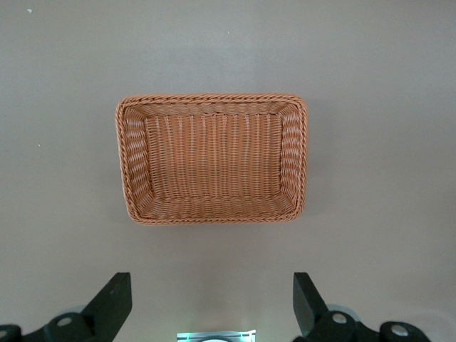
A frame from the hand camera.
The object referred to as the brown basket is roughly 34.3 cm long.
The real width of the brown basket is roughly 24.1 cm.
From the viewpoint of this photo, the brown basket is 56.8 cm away.
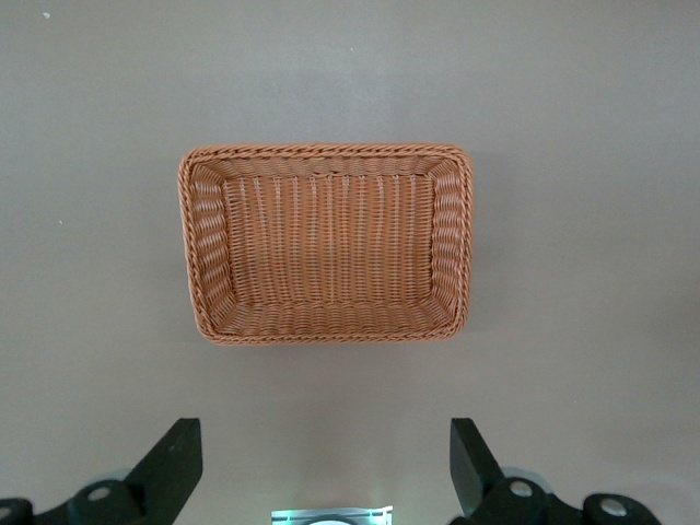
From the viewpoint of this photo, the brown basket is 56.7 cm away.
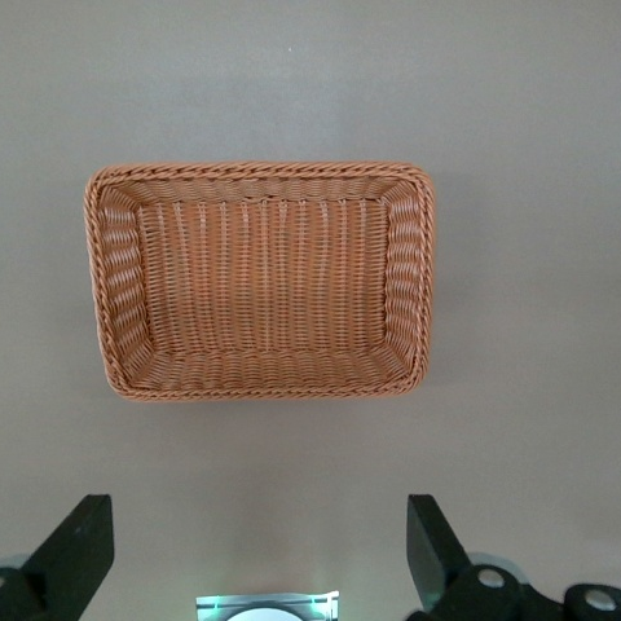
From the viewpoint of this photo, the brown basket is 56.6 cm away.
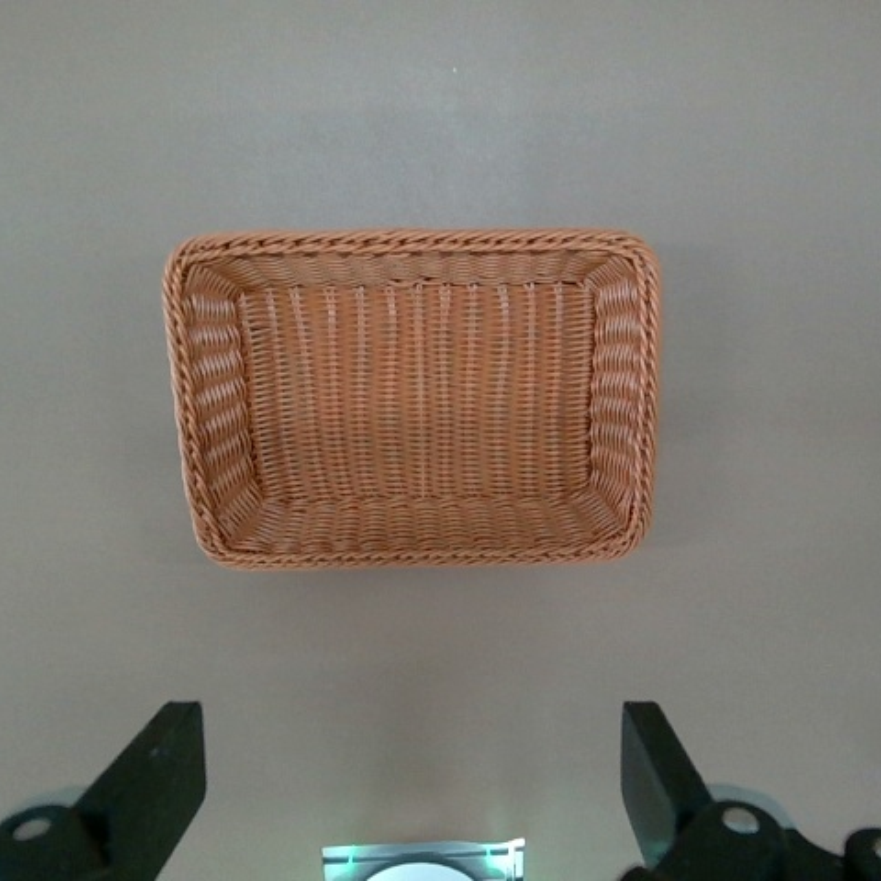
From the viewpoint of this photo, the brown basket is 56.6 cm away.
